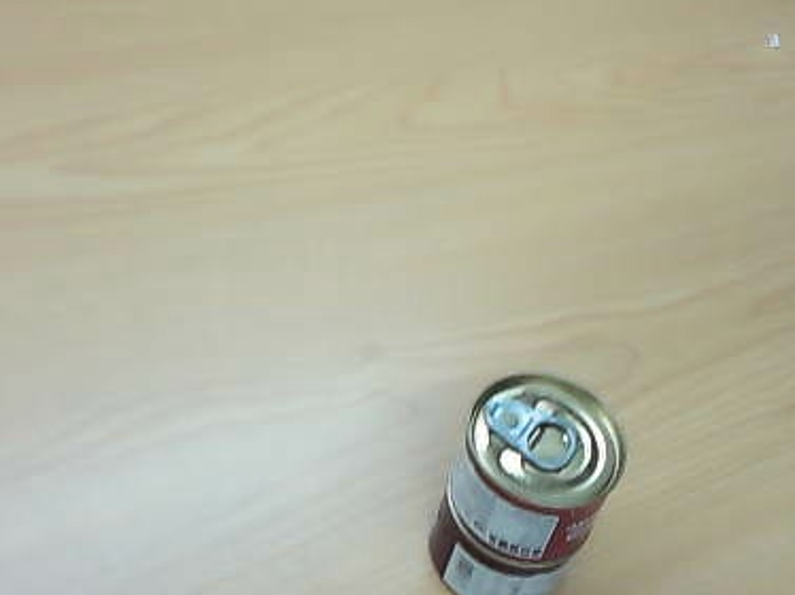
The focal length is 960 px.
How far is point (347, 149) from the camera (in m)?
0.531
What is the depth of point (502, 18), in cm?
67.9
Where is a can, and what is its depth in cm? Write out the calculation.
Location: (532, 479)
Edges: (492, 551), (574, 386)
Apparent size = √((574 − 492)² + (551 − 386)²) = 184 px
Physical size ≈ 6.6 cm
Depth = focal length × physical size ÷ apparent size = 960 × 6.6 ÷ 184 = 34.4 cm
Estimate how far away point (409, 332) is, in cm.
44.6
